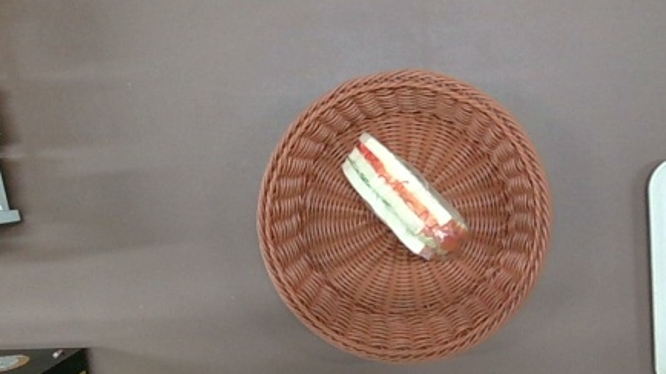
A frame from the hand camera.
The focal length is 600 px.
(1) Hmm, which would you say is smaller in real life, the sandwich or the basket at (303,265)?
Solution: sandwich
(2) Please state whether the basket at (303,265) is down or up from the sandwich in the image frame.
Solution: down
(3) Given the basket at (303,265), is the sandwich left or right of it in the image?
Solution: right
